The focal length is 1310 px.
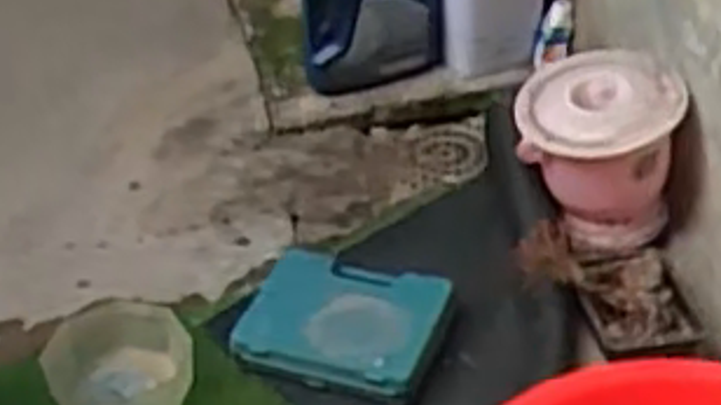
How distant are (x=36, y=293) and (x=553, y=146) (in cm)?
77.4

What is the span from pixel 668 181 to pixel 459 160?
353 mm

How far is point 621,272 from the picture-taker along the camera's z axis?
1725 millimetres

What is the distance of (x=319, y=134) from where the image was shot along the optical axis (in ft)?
6.750

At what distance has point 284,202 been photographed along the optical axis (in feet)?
6.459

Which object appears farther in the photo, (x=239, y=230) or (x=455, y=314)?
(x=239, y=230)

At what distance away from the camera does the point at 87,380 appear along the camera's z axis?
166.2cm

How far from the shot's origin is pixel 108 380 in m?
1.661

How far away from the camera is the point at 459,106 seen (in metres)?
2.089

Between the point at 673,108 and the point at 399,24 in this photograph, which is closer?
the point at 673,108

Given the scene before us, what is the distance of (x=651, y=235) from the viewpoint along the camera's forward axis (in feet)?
6.397

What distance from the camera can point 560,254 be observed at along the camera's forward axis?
1.697 m

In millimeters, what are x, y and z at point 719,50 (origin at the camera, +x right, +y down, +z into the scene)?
(475, -201, 1782)

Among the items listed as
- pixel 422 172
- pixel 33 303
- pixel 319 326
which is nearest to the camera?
pixel 319 326

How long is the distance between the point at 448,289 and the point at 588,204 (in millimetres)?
248

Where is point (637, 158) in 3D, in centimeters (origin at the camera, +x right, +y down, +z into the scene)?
(36.4, -5.8, 175.6)

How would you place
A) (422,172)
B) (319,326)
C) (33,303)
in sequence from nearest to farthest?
(319,326) → (33,303) → (422,172)

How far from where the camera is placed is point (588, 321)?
169.3cm

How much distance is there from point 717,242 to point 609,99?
28.9cm

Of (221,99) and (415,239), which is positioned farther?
(221,99)

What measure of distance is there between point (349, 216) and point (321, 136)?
0.188 m

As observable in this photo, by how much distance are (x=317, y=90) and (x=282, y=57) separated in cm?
8.1

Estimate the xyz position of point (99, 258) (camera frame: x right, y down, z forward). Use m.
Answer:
(-0.377, 0.081, 1.876)
